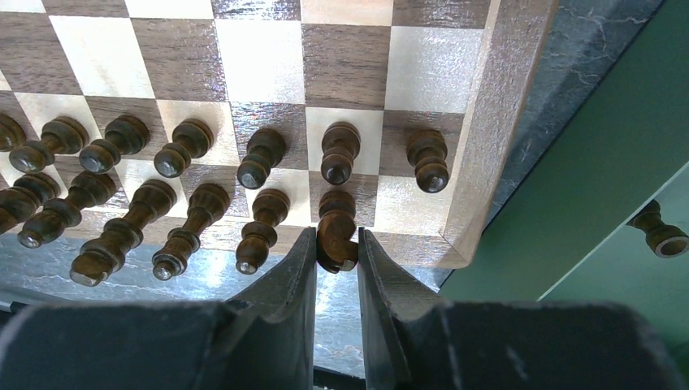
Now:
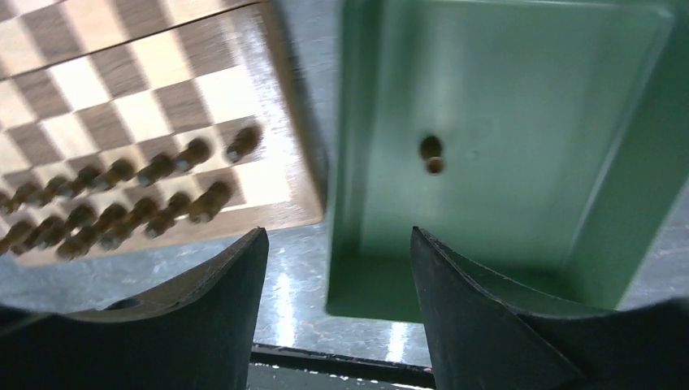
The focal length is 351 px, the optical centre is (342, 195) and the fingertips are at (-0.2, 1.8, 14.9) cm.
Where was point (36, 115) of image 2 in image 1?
[47, 4]
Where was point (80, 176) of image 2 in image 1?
[116, 132]
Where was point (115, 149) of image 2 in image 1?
[187, 103]
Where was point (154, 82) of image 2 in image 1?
[311, 11]
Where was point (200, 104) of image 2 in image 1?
[377, 72]
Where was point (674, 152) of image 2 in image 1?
out of view
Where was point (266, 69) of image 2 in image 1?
[518, 56]
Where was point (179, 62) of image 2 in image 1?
out of view
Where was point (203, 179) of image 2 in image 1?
[321, 180]
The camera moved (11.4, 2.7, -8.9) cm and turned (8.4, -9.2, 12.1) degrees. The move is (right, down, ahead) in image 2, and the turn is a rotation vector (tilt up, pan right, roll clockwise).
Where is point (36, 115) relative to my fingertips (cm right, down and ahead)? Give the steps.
Same point in image 1: (47, 4)
Lens distortion: small
Without the rotation = (47, 4) rotated by (-8.4, 9.2, -12.1) degrees = (121, 132)
Shift in x = 121 − 36 = 85 px
Pixels from centre = 121 − 342 = -221 px
Depth = (focal length × move right − pixels from centre × move ahead) ÷ shift = (351 × 11.4 − (-221) × (-8.9)) ÷ 85 = (4001.4 − 1966.9) ÷ 85 = 2034.5 ÷ 85 = 23.9 cm
Right of the camera ≈ -21.2 cm
Down from the camera ≈ -5.5 cm
Offset = (right, down, depth) − fingertips = (-21.2, -5.5, 23.9) − (-0.2, 1.8, 14.9) = (-21.0, -7.3, 9.0) cm
Between the fingers? no
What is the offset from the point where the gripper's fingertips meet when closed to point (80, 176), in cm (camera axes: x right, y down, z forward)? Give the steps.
Same point in image 1: (116, 132)
Lens distortion: small
Without the rotation = (116, 132) rotated by (-8.4, 9.2, -12.1) degrees = (187, 226)
Shift in x = 187 − 80 = 107 px
Pixels from centre = 187 − 342 = -155 px
Depth = (focal length × move right − pixels from centre × move ahead) ÷ shift = (351 × 11.4 − (-155) × (-8.9)) ÷ 107 = (4001.4 − 1379.5) ÷ 107 = 2621.9 ÷ 107 = 24.5 cm
Right of the camera ≈ -18.5 cm
Down from the camera ≈ -1.3 cm
Offset = (right, down, depth) − fingertips = (-18.5, -1.3, 24.5) − (-0.2, 1.8, 14.9) = (-18.3, -3.1, 9.6) cm
Between the fingers? no
